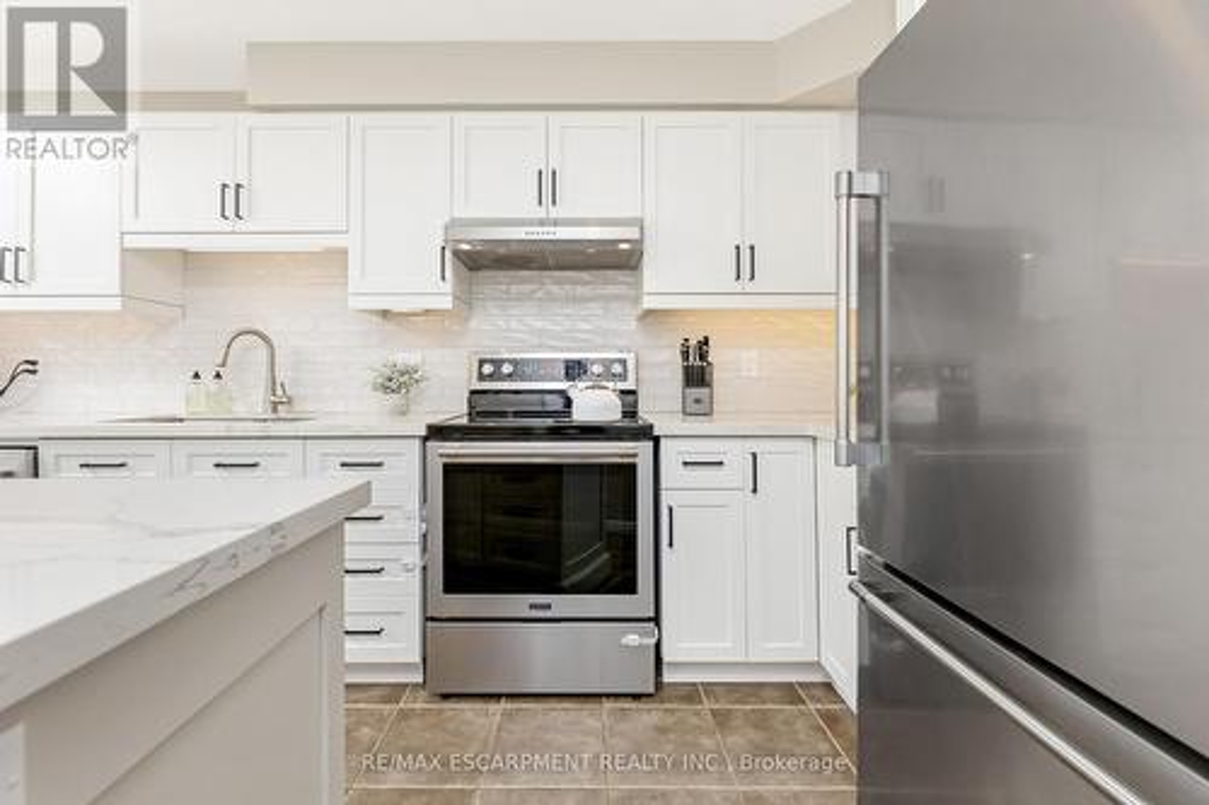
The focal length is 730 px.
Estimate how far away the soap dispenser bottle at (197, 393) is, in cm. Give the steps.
Opposite edges: (198, 370), (195, 416)
Real size ≈ 19.8 cm
Apparent size = √((198 - 195)² + (416 - 370)²) = 46 px
Distance = focal length × real size / apparent size = 730 × 19.8 / 46 = 314.2 cm
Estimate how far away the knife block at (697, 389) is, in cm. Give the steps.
Opposite edges: (697, 362), (697, 417)
Real size ≈ 23.2 cm
Apparent size = 417 - 362 = 55 px
Distance = focal length × real size / apparent size = 730 × 23.2 / 55 = 307.9 cm
